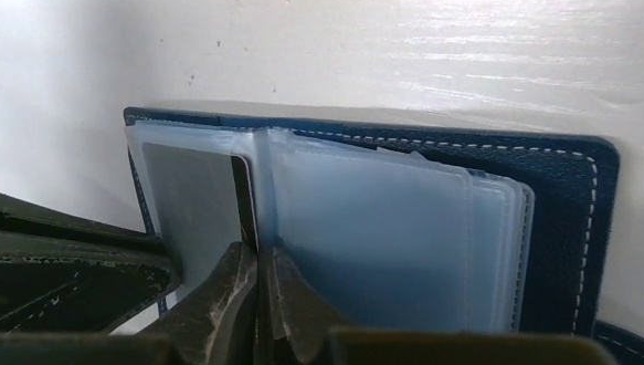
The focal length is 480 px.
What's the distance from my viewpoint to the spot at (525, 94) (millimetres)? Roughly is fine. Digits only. 107
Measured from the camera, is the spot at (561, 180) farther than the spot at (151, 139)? nope
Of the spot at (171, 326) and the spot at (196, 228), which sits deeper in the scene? spot at (196, 228)
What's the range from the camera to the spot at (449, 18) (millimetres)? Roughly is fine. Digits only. 111
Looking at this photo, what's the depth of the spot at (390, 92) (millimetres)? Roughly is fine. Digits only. 123
